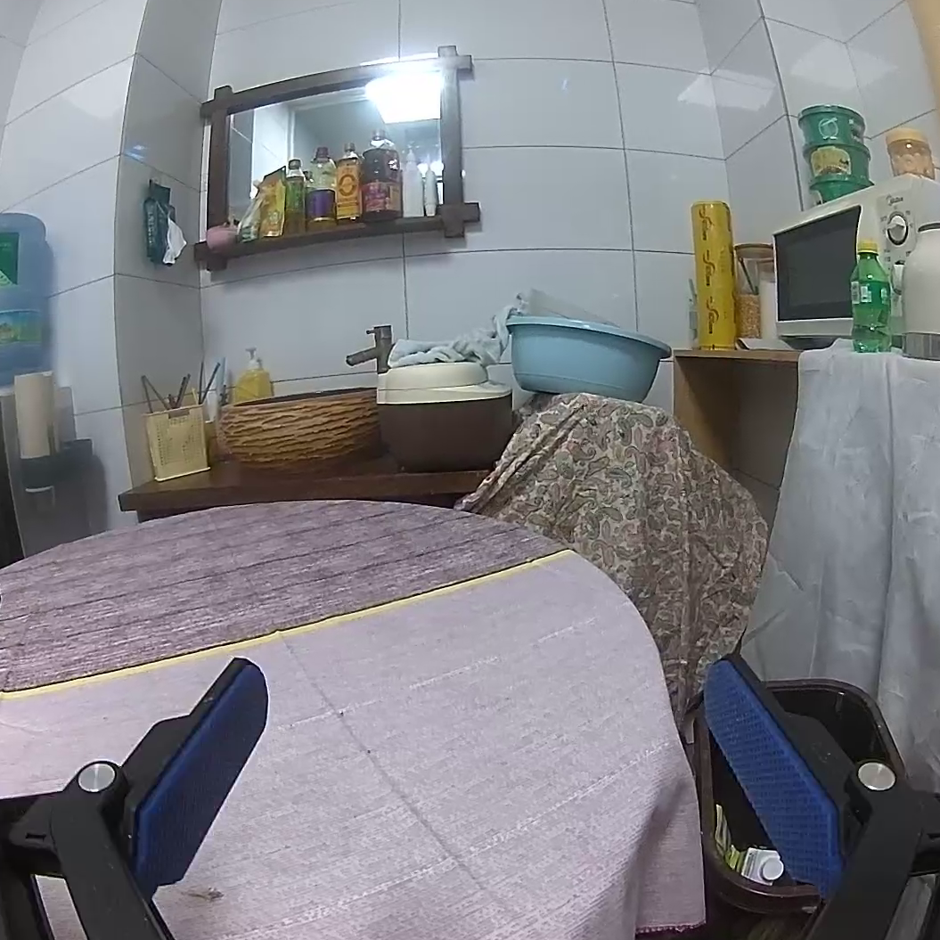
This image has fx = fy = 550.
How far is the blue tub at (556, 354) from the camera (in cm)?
109.3
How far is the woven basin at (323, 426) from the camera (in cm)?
106.9
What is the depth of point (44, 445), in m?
0.821
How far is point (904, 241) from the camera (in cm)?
52.6
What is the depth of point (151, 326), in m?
1.097
